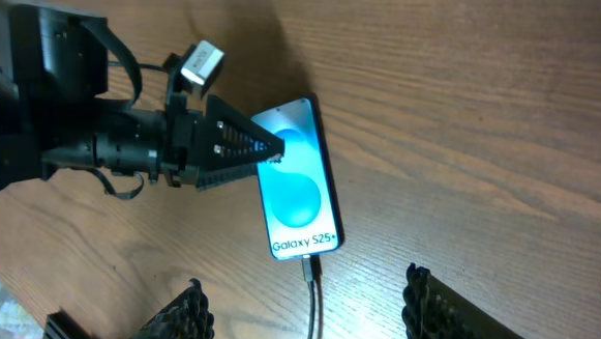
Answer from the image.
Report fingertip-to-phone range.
approximately 9.6 inches

